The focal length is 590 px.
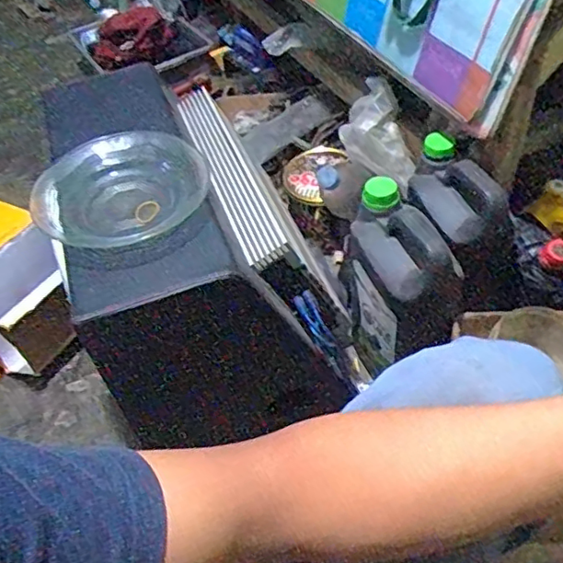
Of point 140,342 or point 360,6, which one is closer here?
point 140,342

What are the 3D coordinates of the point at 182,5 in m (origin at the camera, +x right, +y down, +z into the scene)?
(-0.286, -0.797, 1.716)

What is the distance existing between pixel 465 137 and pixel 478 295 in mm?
235

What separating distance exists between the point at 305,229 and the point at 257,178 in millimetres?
143

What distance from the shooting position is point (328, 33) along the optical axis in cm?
129.3

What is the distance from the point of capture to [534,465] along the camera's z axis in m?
0.333

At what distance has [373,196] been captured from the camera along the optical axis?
86.2 centimetres

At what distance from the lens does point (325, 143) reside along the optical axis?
1.278 metres

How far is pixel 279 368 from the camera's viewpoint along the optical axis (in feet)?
2.547

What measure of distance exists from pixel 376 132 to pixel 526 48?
333 millimetres

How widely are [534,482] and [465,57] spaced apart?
665mm

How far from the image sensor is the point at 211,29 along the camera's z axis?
68.18 inches

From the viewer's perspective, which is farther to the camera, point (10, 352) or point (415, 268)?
point (10, 352)

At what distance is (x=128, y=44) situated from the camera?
1736 millimetres

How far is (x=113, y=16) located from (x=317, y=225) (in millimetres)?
1003

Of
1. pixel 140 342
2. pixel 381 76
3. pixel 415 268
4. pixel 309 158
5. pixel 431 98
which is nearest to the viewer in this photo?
pixel 140 342

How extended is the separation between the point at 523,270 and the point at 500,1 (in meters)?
0.389

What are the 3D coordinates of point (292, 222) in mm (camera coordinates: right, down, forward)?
(24, -123, 1234)

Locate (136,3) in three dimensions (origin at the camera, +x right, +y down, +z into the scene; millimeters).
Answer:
(-423, -812, 1730)

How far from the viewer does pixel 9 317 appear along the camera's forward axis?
36.54 inches

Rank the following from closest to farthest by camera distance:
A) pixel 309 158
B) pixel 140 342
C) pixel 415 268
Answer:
pixel 140 342 < pixel 415 268 < pixel 309 158

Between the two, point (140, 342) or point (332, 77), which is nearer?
point (140, 342)

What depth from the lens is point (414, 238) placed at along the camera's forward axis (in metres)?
0.829
